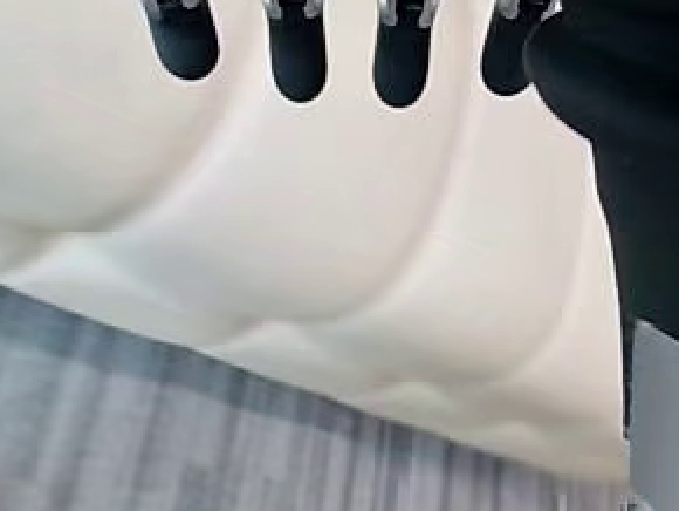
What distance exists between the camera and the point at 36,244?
449 mm

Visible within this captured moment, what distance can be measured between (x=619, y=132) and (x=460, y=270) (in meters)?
0.458

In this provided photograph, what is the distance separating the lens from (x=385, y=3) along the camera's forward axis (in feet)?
0.516

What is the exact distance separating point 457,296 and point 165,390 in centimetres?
36.8

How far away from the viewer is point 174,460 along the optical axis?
2.466ft

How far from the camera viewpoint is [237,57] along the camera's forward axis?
379 millimetres

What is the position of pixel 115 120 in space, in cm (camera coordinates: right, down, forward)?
(-10.8, -6.5, 35.5)

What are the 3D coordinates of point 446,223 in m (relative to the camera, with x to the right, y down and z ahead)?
(0.072, -0.021, 0.489)

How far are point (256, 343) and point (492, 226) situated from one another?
220mm

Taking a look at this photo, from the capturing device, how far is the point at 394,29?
0.539 feet

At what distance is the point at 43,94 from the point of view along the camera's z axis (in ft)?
1.088

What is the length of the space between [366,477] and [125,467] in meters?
0.339

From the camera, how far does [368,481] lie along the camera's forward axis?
94.1cm

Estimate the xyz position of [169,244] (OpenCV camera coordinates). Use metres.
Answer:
(-0.098, -0.006, 0.425)

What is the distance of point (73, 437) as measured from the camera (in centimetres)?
68.4

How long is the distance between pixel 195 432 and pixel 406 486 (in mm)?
342

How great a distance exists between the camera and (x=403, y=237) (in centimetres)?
47.3
